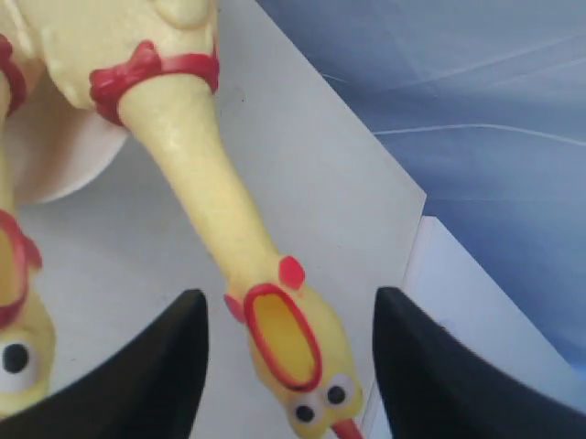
horizontal and vertical end effector correction for the rubber chicken @ (x=135, y=61) (centimeters; use signs: + is right and up) = -5.5, 6.2
the rubber chicken @ (x=135, y=61) forward distance from tips along the gripper's pointing direction (centimeters) = 6.9
